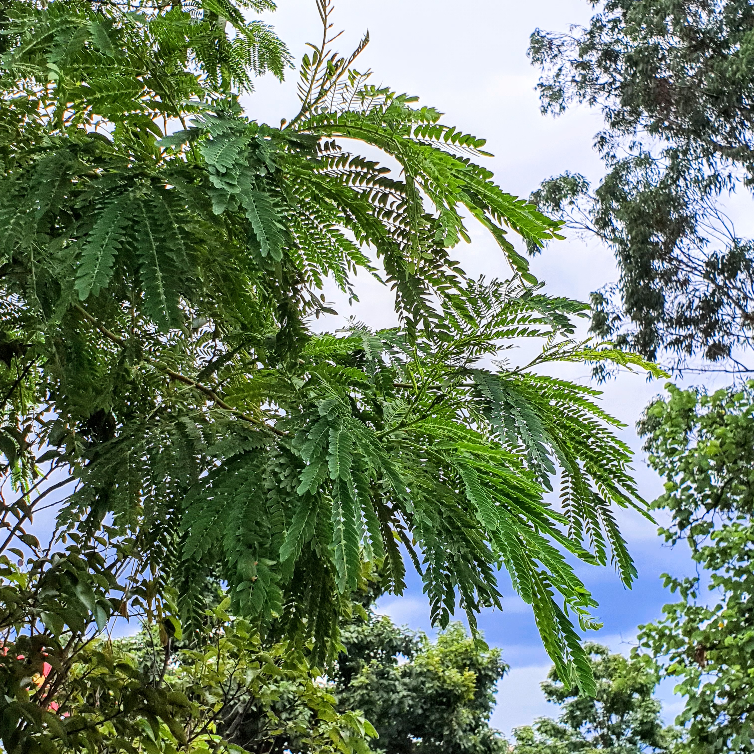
delta depth the point at (539, 392) vs the point at (307, 135)?
~24.2 cm.

I need the actual distance from the green leaflet at (156, 270) to the point at (307, 135), not the on-screen one.
~21.9 cm.

Can you tell how far the green leaflet at (156, 270) is from the camera?
~110.1 cm.

How far does the point at (132, 466) lie from the point of view of this shot?
~136.1 cm.

Could you estimate how far the point at (273, 528) is from the camera?
~117.5 cm.

